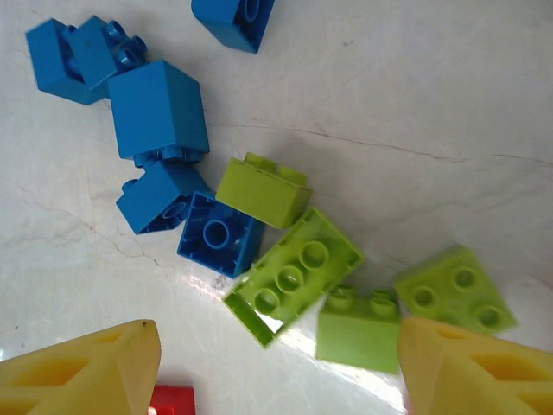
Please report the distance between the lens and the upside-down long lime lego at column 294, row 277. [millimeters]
158 mm
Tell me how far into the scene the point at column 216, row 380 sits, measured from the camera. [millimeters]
180 mm
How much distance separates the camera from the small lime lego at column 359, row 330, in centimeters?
12.7 cm
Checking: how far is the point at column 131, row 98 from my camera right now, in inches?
6.1 in
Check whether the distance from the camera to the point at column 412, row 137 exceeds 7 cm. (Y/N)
Y
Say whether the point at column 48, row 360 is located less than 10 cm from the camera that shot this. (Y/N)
Y
